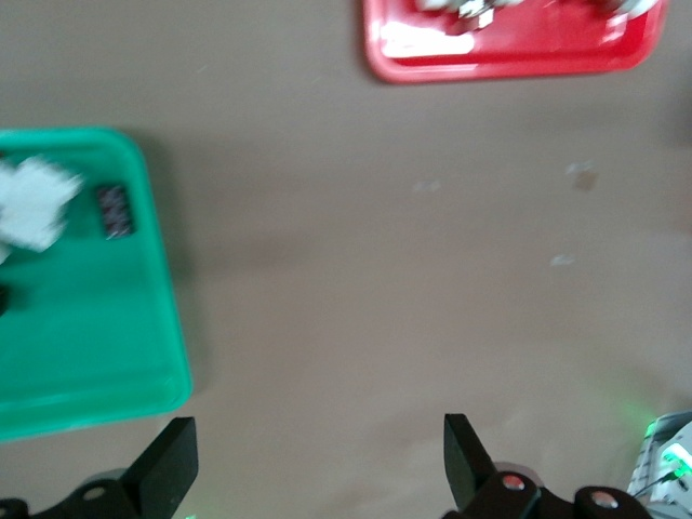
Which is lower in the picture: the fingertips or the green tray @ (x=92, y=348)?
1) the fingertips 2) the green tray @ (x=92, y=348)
1) the fingertips

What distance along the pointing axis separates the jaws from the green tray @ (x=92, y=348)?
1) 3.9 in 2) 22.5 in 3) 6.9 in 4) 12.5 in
4) 12.5 in

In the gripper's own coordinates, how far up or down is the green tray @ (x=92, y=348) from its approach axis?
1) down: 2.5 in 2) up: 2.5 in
1) down: 2.5 in

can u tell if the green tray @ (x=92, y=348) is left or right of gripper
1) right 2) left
2) left

